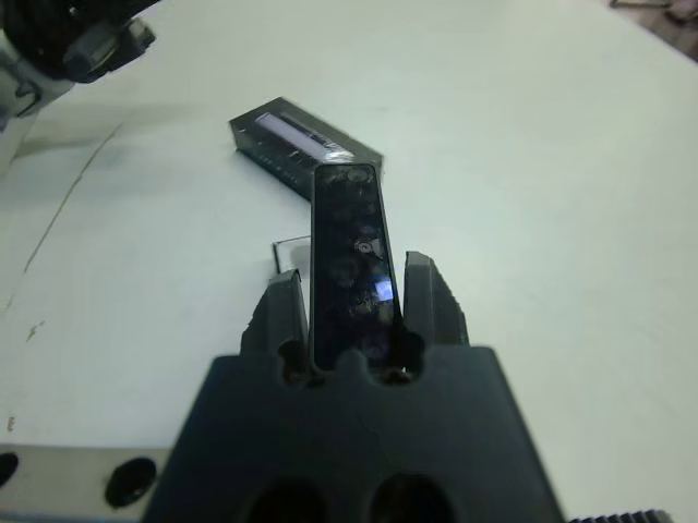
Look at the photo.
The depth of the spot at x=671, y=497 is 14.7 centimeters.
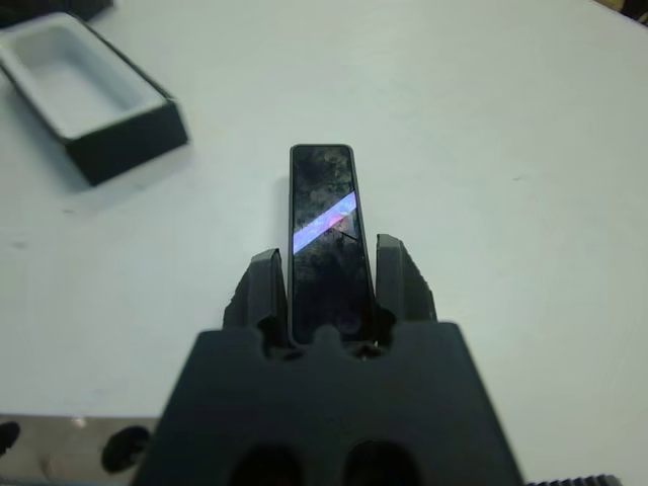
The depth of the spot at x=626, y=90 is 24.3 centimeters.
